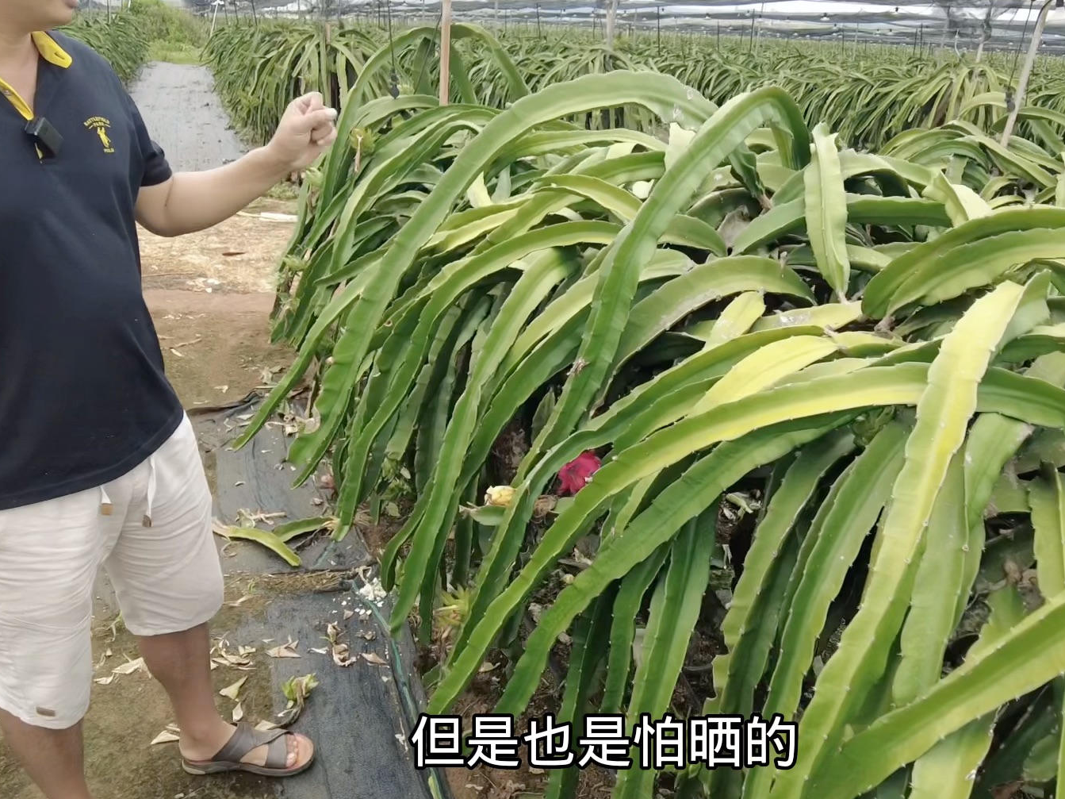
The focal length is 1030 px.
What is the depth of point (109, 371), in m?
1.70
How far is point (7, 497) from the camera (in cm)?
161.5
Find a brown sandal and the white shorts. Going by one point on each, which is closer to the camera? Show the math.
Brown sandal: pixel (243, 747), depth ≈ 212.4 cm
White shorts: pixel (64, 568), depth ≈ 168.4 cm
Compare the depths: 168.4 < 212.4
Closer to the camera: white shorts
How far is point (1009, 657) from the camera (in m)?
1.00
